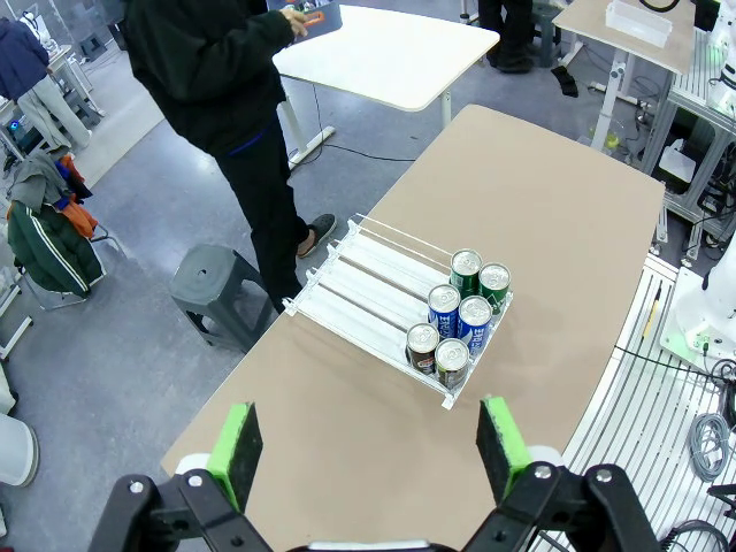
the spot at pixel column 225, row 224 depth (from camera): 2.22 metres
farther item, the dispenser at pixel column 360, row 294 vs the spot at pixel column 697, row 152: The spot at pixel column 697, row 152
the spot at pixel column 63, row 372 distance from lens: 1.86 metres
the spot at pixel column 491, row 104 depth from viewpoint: 2.41 metres
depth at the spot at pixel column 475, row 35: 1.32 metres
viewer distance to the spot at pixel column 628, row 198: 0.85 metres
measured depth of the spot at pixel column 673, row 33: 1.26 metres
